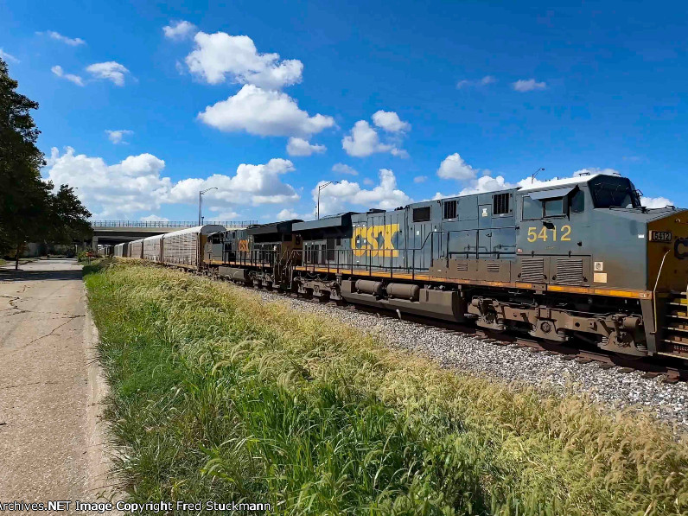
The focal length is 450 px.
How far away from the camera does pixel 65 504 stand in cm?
312

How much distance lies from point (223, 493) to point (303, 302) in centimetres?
1337

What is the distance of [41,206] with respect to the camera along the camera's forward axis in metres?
33.4

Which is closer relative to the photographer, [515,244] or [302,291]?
[515,244]

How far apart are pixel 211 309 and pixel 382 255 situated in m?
6.79

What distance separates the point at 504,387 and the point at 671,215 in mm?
4340

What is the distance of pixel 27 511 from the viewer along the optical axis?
3.05 m

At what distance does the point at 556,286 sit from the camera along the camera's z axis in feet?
25.4

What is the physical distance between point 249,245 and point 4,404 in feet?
60.1

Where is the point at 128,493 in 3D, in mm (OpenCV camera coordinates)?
(-1420, 1561, 3086)

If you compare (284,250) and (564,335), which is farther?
(284,250)

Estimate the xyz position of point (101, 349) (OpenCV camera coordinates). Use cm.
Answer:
(-365, 139, 709)

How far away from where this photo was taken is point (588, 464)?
3009 mm

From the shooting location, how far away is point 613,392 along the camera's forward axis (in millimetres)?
5781

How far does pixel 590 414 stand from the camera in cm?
391

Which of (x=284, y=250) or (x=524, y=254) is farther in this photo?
(x=284, y=250)

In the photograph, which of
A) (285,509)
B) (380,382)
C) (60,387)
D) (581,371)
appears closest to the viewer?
(285,509)

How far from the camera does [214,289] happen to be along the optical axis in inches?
471

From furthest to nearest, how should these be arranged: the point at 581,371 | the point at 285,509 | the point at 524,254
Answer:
1. the point at 524,254
2. the point at 581,371
3. the point at 285,509

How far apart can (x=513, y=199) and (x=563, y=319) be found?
275 cm

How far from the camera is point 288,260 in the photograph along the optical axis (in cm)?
1926

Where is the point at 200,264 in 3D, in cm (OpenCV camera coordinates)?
(-892, 38, 2891)

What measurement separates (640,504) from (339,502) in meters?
1.78
